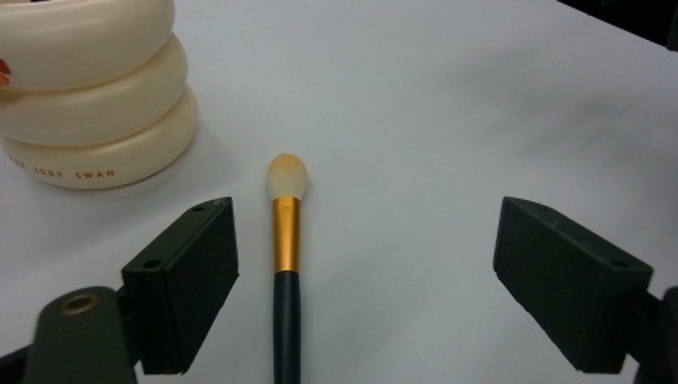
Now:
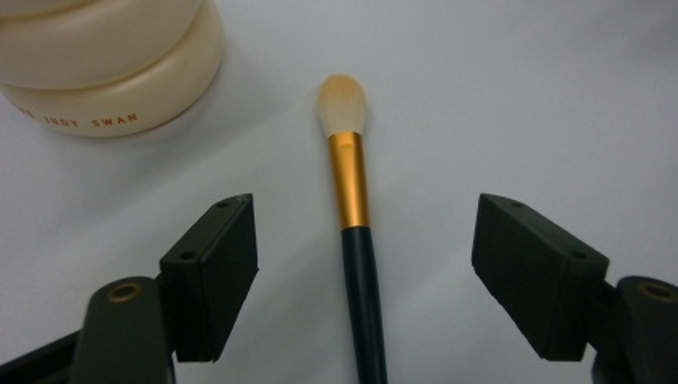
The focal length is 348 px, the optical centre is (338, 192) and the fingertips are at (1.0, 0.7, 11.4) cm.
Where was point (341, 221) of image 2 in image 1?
[275, 267]
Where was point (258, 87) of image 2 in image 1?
[220, 159]
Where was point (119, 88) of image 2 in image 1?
[103, 150]
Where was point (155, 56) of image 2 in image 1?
[139, 127]
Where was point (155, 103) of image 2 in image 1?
[132, 163]
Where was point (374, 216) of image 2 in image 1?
[306, 267]
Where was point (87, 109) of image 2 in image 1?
[73, 164]
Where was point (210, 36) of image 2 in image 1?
[187, 118]
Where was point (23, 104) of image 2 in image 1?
[18, 156]
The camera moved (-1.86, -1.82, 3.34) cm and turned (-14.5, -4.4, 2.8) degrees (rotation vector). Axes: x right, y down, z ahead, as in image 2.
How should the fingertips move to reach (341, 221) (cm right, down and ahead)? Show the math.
Match in image 1: (275, 267)
Lens distortion: small
Corrected for the turn = (275, 267) rotated by (14.5, 4.4, -2.8) degrees = (305, 180)
Parallax in y = 180 - 221 = -41 px
Pixels from centre = 180 - 192 = -12 px
Depth = (focal length · move down - pixels from centre · move ahead) / parallax = (348 · (-1.82) - (-12) · 3.34) / (-41) = (-633.36 - (-40.08)) / (-41) = -593.28 / (-41) = 14.5 cm
Right of the camera = (x - centre x) · depth / focal length = (341 - 338) · 14.5 / 348 = 0.1 cm
Down from the camera = (y - centre y) · depth / focal length = (221 - 192) · 14.5 / 348 = 1.2 cm
Offset = (right, down, depth) - fingertips = (0.1, 1.2, 14.5) - (1.0, 0.7, 11.4) = (-0.9, 0.5, 3.1) cm
Between the fingers? no
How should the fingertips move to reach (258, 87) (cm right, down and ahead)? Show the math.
Match in image 1: (220, 159)
Lens distortion: small
Corrected for the turn = (220, 159) rotated by (14.5, 4.4, -2.8) degrees = (240, 73)
Parallax in x = 240 - 258 = -18 px
Pixels from centre = 240 - 338 = -98 px
Depth = (focal length · move right - pixels from centre · move ahead) / parallax = (348 · (-1.86) - (-98) · 3.34) / (-18) = (-647.28 - (-327.32)) / (-18) = -319.96 / (-18) = 17.8 cm
Right of the camera = (x - centre x) · depth / focal length = (258 - 338) · 17.8 / 348 = -4.1 cm
Down from the camera = (y - centre y) · depth / focal length = (87 - 192) · 17.8 / 348 = -5.4 cm
Offset = (right, down, depth) - fingertips = (-4.1, -5.4, 17.8) - (1.0, 0.7, 11.4) = (-5.1, -6.1, 6.4) cm
Between the fingers? no
